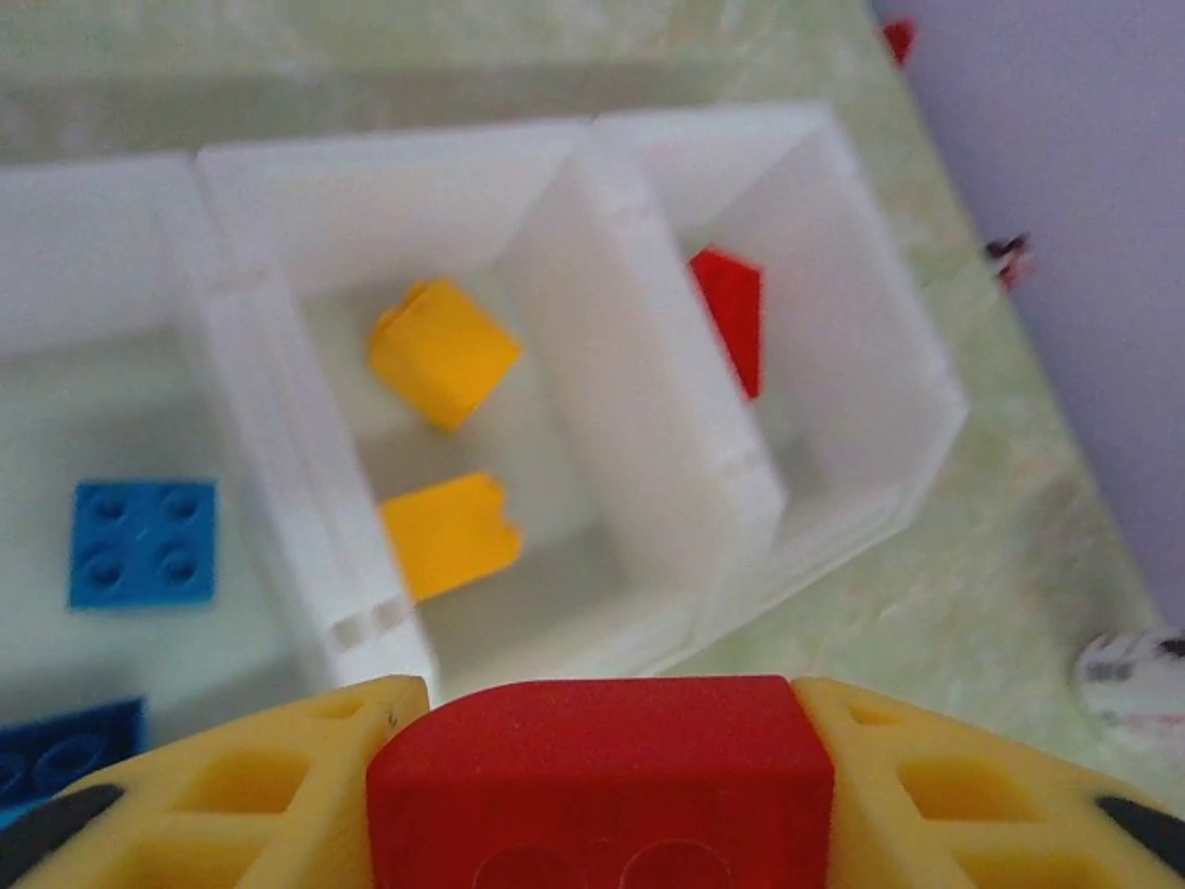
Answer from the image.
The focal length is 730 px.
Not the length, the width: how wide is the yellow brick near x=441, y=352 in inches?
roughly 1.6 inches
which is deeper the yellow brick near x=441, y=352 or the blue brick near x=141, y=550
the yellow brick
How far away does the red lego near x=623, y=782 sit from the point where this was shot in inches?
roughly 2.7 inches
How much is the distance from the blue brick near x=141, y=550 to the red lego near x=623, y=782 in inches?
roughly 6.4 inches
